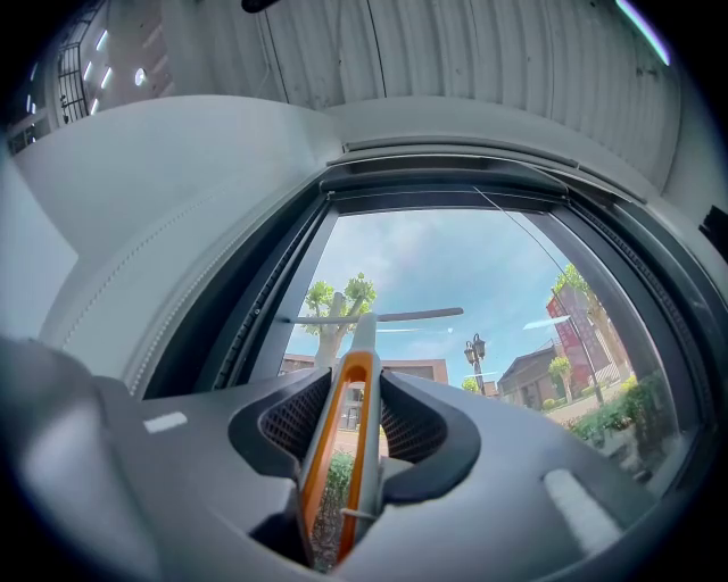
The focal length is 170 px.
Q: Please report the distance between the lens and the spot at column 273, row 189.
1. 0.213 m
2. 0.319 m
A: 2. 0.319 m
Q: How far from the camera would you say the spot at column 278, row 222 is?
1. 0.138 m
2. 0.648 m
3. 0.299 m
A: 3. 0.299 m
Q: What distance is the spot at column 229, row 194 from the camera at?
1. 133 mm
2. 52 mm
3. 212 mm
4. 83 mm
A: 3. 212 mm
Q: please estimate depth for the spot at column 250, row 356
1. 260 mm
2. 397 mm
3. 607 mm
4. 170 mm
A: 4. 170 mm
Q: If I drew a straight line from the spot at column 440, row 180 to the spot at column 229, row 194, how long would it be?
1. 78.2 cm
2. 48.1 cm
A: 2. 48.1 cm
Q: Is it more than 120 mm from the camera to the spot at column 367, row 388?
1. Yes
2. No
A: 2. No
